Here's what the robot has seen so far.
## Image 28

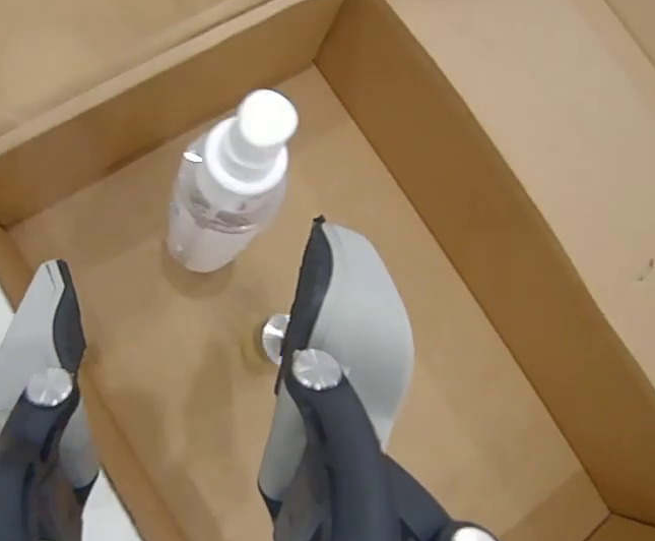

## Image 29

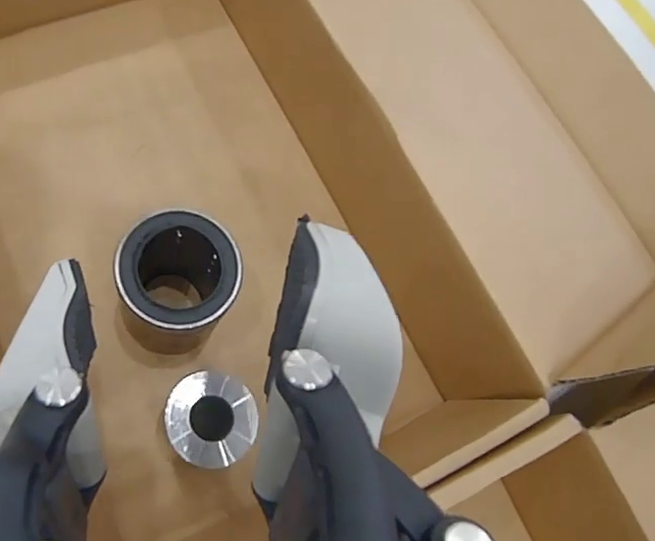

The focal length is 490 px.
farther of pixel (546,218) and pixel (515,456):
pixel (546,218)
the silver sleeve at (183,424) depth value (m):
0.185
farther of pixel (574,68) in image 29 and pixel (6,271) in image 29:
pixel (574,68) in image 29
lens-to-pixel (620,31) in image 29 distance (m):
1.436
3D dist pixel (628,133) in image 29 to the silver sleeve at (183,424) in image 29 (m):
0.354
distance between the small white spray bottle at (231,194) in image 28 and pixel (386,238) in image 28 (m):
0.152
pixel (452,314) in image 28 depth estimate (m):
0.292
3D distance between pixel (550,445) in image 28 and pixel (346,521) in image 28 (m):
0.265
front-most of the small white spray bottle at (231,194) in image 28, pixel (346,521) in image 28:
pixel (346,521) in image 28
